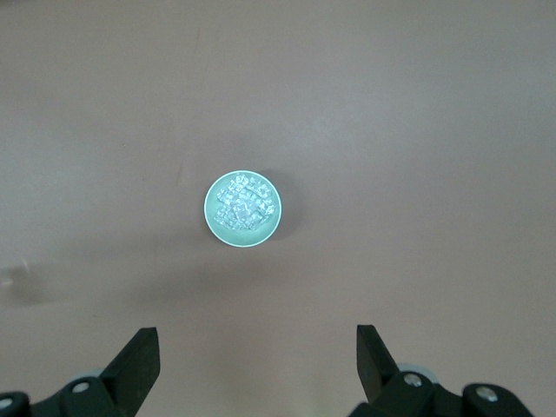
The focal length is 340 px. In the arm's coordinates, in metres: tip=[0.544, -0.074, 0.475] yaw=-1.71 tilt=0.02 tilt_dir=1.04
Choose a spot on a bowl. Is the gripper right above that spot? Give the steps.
Bowl: pixel (236, 238)
Spot straight below the gripper: (277, 218)
Error right in the image: about -0.073 m
Error up in the image: about -0.038 m
Image right, in the arm's axes = (cos(yaw), sin(yaw)) = (cos(-1.71), sin(-1.71)) = (-0.139, -0.990)
Image up, in the arm's axes = (-sin(yaw), cos(yaw)) = (0.990, -0.139)
Move = error right * image right + error up * image up = -0.073 * (-0.139, -0.990) + (-0.038) * (0.990, -0.139) = (-0.027, 0.078) m
Target = tip + move = (0.544, -0.074) + (-0.027, 0.078) = (0.517, 0.004) m
Distance to move = sqrt((-0.027)^2 + 0.078^2) = 0.083 m
Lined up (within 0.02 m)? 0.083 >= 0.02, so no
